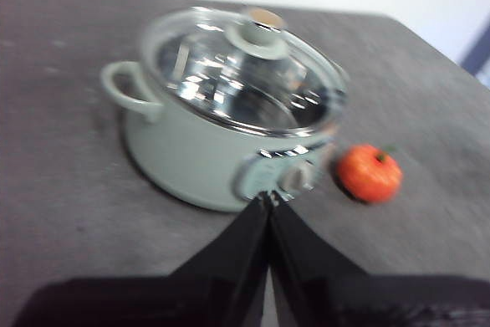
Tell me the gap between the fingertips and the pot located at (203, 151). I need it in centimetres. Roughly 23.5cm
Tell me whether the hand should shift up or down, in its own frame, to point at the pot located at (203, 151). Down
